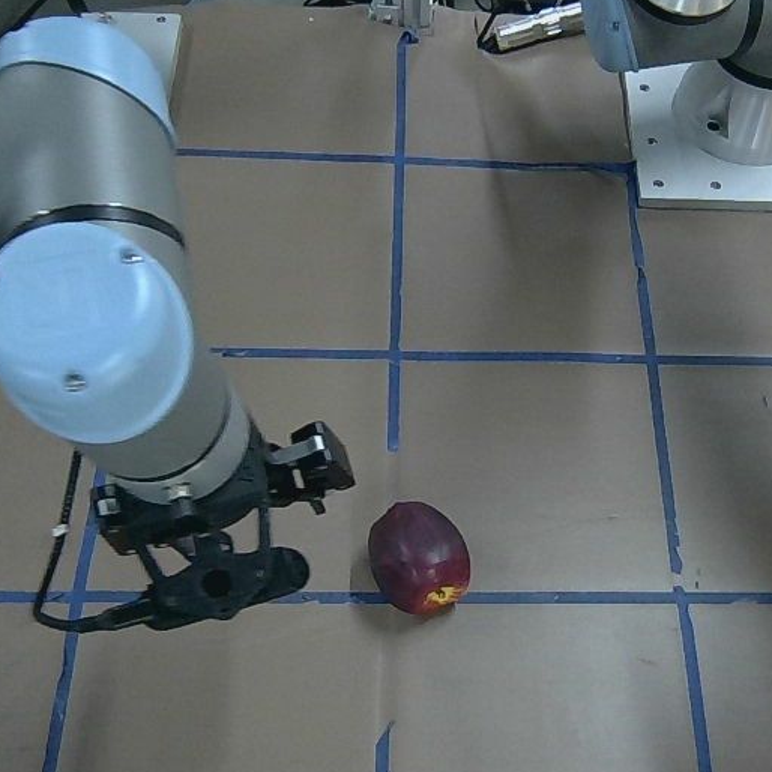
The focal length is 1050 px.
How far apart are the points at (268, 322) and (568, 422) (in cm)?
29.8
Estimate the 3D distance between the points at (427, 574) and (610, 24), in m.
0.516
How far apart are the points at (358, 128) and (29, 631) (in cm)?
60.1
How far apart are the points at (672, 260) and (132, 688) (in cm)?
63.6
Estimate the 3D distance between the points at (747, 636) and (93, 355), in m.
0.619
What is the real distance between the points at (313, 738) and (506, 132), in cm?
65.8
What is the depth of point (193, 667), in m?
0.820
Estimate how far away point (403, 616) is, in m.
0.839
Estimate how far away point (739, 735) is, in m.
0.809
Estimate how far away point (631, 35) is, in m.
0.921
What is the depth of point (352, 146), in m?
1.095
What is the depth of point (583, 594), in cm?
86.2
